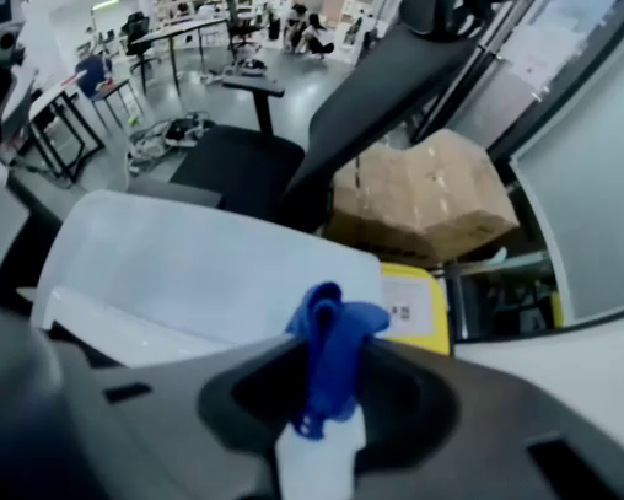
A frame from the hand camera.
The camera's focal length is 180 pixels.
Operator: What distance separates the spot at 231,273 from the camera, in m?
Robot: 0.22m
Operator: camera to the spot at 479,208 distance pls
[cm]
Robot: 46cm
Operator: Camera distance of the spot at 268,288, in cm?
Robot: 22cm
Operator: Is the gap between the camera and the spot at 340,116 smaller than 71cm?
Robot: yep
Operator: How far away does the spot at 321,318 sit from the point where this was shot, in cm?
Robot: 10cm
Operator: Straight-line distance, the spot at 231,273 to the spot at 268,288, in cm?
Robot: 5cm
